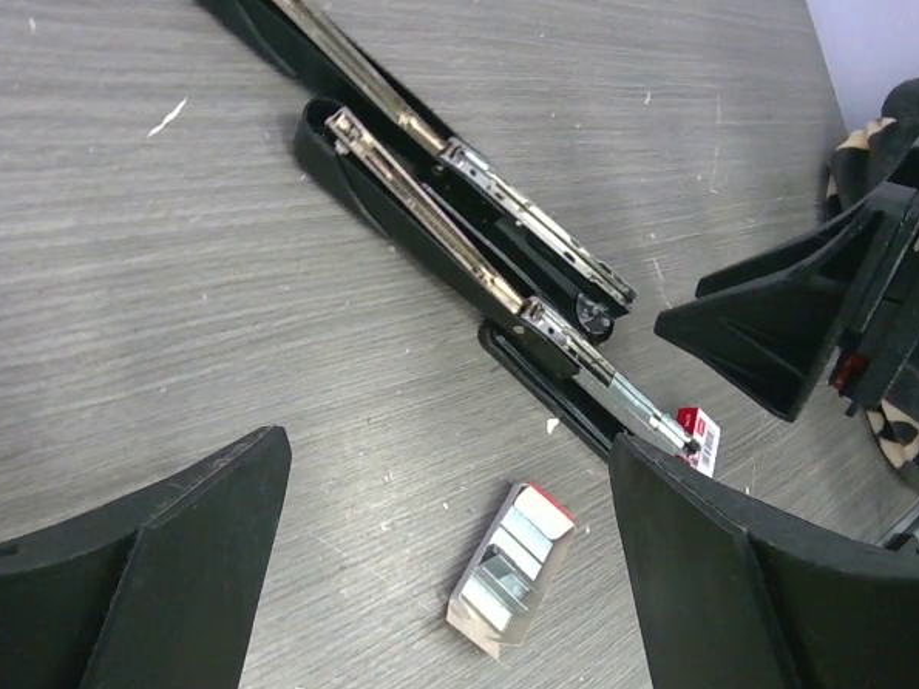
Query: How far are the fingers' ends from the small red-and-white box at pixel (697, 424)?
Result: Approx. 0.267 m
